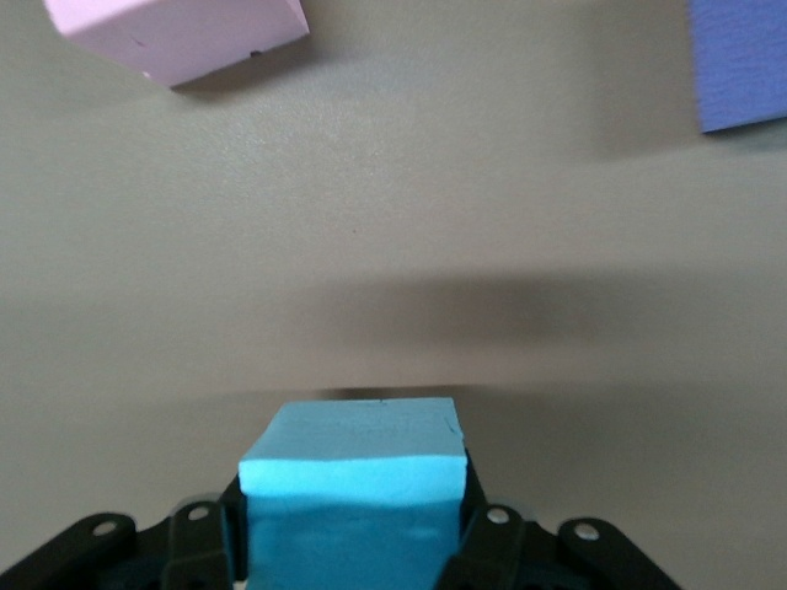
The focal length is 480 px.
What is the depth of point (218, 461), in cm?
23.5
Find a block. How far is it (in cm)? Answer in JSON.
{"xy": [353, 484], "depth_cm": 12.6}
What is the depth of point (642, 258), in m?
0.207
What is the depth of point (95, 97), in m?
0.211
